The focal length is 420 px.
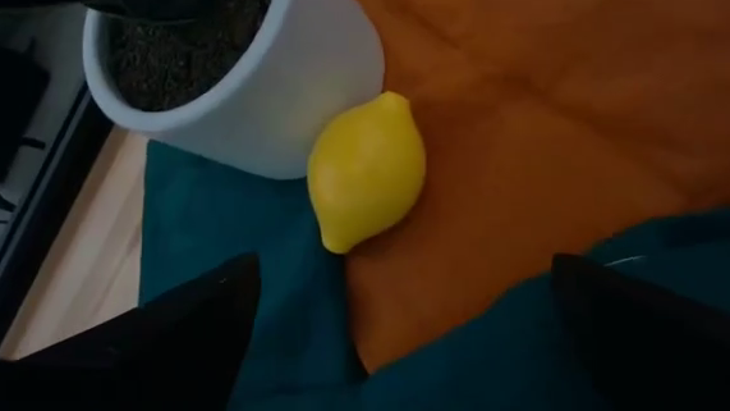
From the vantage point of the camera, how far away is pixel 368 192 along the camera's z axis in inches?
5.80

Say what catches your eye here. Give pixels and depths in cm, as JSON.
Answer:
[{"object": "yellow lemon", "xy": [365, 172], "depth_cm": 14.6}, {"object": "white pot", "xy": [246, 78], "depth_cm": 12.4}]

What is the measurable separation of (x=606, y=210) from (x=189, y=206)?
192mm

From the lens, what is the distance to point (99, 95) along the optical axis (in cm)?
14.6

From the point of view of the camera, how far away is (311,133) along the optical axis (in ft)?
0.54

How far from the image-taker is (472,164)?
0.15 meters

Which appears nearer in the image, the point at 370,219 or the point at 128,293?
the point at 370,219

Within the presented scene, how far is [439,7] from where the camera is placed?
0.17 m

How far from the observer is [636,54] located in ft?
0.41

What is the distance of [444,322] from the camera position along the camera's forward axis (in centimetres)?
14.9

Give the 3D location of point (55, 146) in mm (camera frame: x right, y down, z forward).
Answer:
(-190, -36, 253)

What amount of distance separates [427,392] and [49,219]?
260mm

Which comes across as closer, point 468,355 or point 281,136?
point 468,355

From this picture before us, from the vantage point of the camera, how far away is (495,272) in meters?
0.14

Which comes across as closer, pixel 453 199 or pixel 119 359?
pixel 119 359

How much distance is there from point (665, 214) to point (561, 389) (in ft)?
0.20

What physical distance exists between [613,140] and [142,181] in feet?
0.79

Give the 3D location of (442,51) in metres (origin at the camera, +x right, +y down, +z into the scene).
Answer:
(0.032, -0.063, 0.168)
